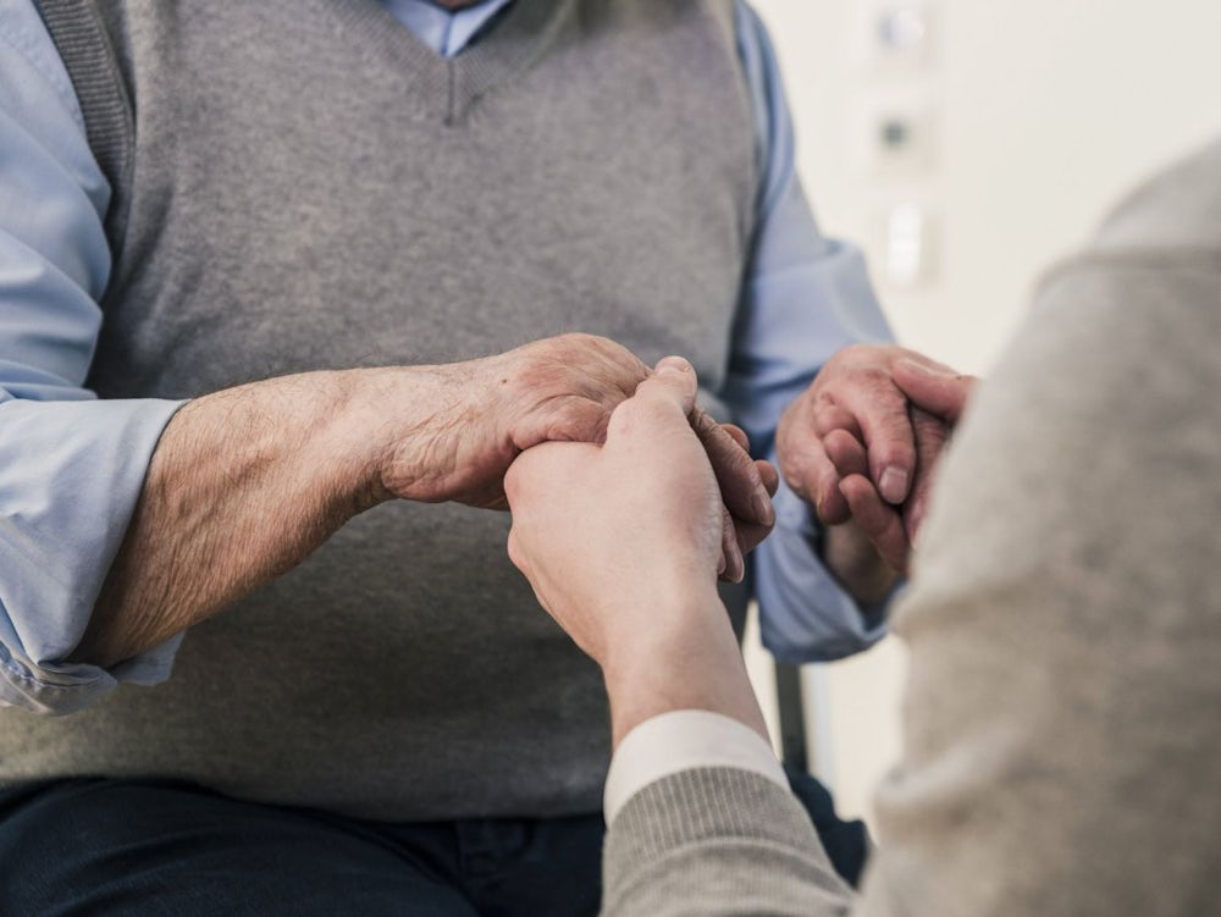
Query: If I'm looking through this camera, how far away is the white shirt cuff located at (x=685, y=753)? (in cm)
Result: 83.9
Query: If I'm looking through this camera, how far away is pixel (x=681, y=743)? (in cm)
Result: 84.2
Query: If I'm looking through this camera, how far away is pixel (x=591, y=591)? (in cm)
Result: 92.9
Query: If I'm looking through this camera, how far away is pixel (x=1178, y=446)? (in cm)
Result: 69.2
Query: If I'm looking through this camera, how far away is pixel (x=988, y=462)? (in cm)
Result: 71.5
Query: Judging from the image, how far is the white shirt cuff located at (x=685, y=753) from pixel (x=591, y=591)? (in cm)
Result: 12.0
